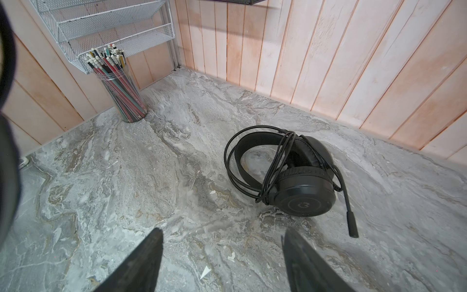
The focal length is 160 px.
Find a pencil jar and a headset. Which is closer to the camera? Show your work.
Pencil jar: pixel (130, 105), depth ≈ 49.0 cm
Headset: pixel (297, 189), depth ≈ 25.8 cm
Comparison: 25.8 < 49.0
Closer: headset
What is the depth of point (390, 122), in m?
0.43
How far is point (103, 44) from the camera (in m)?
0.54
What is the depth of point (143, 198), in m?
0.36
